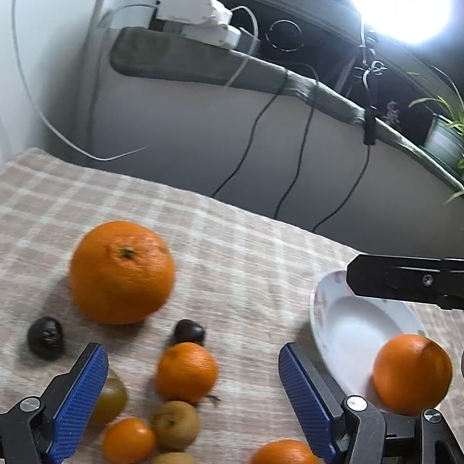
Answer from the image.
Q1. Would the large orange seen at <123, 270> be narrow enough for fingers opened to 10 centimeters? Answer yes or no.
A1. Yes.

Q2. Direction check: does moving the floral white plate seen at <352, 326> to the large orange seen at <123, 270> mean going left or right in the image?
A2. Left.

Q3. If the robot picked up the floral white plate seen at <352, 326> and set it down at the large orange seen at <123, 270>, would the object move farther from the camera or closer to the camera?
A3. Closer.

